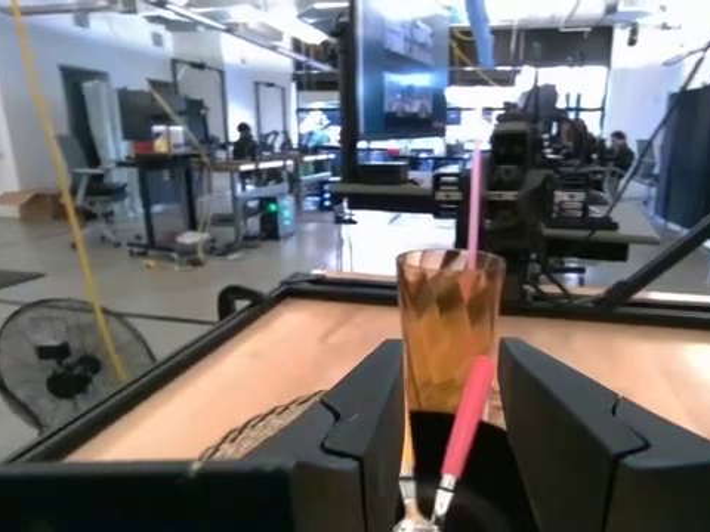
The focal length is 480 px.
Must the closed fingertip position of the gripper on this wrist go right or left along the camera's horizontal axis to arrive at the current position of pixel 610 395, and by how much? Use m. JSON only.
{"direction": "right", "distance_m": 0.019}

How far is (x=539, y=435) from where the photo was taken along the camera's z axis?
79 millimetres

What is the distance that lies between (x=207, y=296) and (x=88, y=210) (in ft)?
9.171

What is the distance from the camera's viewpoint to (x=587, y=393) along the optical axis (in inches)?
2.86

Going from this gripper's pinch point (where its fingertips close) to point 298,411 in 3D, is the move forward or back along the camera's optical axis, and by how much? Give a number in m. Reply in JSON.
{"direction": "forward", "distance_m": 0.360}

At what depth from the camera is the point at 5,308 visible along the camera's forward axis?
11.114ft

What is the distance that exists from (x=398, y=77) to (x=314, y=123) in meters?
4.710

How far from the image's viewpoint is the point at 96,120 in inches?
212.37

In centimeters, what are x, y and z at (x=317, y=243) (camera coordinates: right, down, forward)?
(-37.8, -23.9, 507.9)

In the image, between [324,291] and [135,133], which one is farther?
[135,133]

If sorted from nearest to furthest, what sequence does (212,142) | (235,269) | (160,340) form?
1. (160,340)
2. (235,269)
3. (212,142)

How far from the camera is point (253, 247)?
4.902 metres

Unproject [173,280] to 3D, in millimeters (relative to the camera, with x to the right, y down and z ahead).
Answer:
(-1399, 111, 3889)

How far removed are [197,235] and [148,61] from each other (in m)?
2.425

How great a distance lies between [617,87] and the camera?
15.616 ft

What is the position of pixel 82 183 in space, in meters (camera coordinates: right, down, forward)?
(-2.856, -0.865, 5.341)

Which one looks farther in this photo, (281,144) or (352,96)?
(281,144)

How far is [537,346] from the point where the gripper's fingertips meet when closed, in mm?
546

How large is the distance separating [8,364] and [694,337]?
1962mm

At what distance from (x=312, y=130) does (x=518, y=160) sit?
5516mm

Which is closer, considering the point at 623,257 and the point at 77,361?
the point at 623,257

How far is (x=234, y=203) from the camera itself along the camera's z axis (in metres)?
4.942

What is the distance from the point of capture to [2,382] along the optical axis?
67.76 inches

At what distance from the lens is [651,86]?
4706 mm

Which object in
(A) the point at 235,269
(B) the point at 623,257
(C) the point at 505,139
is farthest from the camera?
(A) the point at 235,269

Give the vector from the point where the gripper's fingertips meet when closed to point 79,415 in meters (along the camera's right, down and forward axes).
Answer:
(-0.268, 0.115, 0.346)

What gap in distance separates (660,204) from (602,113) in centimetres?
131.0
